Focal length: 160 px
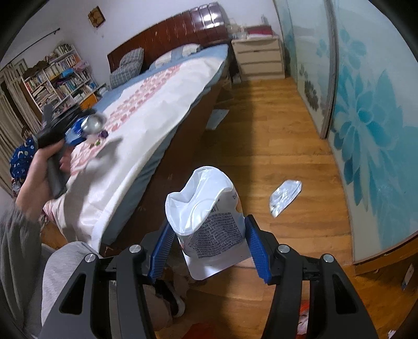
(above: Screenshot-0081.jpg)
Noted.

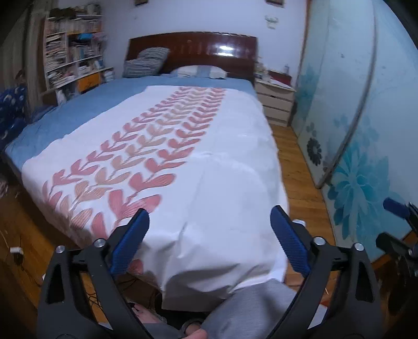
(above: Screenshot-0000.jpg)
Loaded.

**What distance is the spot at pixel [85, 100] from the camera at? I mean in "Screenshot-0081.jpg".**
176.7 centimeters

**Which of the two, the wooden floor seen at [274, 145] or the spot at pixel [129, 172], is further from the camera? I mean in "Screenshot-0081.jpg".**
The wooden floor seen at [274, 145]

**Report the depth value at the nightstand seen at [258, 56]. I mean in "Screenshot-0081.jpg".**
128.4 centimeters

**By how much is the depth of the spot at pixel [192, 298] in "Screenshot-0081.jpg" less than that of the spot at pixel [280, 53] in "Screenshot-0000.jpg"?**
103.9 centimeters

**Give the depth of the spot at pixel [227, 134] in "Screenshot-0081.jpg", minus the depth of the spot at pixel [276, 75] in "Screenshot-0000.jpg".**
-55.5 centimeters

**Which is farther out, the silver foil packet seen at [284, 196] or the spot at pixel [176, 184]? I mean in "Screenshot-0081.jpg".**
The silver foil packet seen at [284, 196]

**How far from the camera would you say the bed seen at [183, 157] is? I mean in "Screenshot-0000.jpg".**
42.9 centimeters

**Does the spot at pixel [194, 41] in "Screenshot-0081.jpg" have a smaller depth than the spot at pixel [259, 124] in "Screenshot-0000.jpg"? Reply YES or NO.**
NO

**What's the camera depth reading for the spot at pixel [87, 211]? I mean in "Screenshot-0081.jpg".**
22.9 centimeters

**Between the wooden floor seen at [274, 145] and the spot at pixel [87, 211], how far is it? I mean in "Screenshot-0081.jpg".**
93.6 centimeters

